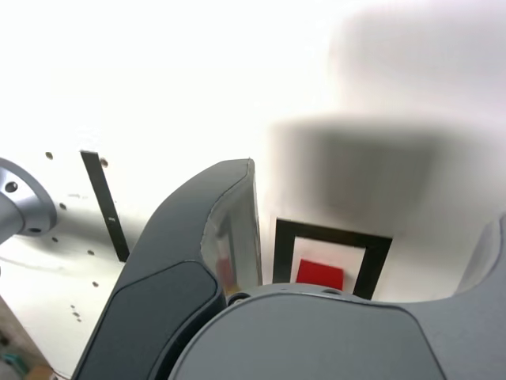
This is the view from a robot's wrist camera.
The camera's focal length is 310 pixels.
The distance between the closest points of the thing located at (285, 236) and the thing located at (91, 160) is 17 centimeters.
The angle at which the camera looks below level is 53 deg.
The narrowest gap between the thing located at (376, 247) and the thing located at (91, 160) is 17 centimeters.
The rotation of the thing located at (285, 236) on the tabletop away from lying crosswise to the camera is 89 deg.
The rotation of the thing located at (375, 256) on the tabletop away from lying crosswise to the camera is 89 deg.
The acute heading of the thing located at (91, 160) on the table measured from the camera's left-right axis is 89 deg.
